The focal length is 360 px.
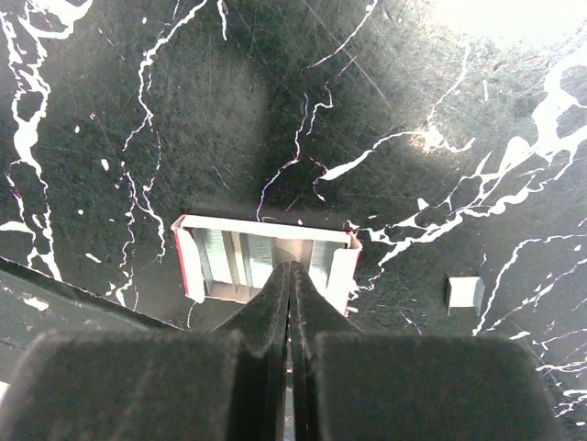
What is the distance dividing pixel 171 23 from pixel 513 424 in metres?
0.12

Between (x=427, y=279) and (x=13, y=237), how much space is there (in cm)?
19.1

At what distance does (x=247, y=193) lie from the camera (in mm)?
138

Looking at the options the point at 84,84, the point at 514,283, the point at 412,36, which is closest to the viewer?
the point at 412,36

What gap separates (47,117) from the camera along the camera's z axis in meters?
0.13

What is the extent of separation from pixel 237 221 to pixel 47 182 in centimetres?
8.1

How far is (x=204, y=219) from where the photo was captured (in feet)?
0.47

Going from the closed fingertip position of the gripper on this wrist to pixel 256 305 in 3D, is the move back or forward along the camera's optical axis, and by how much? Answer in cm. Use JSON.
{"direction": "back", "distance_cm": 5.2}

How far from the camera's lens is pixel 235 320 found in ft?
0.29

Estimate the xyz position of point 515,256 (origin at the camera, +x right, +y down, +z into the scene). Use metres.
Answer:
(0.086, 0.013, 0.139)

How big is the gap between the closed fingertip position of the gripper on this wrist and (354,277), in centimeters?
2.8

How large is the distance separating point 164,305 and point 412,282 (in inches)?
4.77

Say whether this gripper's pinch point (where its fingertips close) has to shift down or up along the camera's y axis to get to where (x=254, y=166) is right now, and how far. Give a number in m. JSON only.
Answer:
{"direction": "up", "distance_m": 0.041}

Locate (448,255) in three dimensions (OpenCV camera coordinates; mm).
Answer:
(61, 13, 143)

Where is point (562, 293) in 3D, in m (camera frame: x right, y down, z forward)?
(0.111, 0.029, 0.146)

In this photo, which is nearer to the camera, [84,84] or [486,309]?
[84,84]

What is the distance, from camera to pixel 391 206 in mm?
133

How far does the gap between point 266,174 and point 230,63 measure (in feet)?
0.13

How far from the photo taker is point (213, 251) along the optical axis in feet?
0.50

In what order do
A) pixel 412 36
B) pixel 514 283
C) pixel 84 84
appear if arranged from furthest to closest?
pixel 514 283
pixel 84 84
pixel 412 36

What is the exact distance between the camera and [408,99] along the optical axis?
111 millimetres

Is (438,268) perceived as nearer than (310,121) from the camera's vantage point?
No

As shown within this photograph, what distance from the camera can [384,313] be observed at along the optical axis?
16.6 centimetres

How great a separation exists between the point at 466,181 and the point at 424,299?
5.9 centimetres

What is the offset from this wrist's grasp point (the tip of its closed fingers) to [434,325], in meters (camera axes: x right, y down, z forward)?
(0.067, 0.027, 0.017)

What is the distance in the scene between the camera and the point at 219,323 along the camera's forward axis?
0.19 meters

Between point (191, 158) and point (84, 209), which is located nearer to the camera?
point (191, 158)
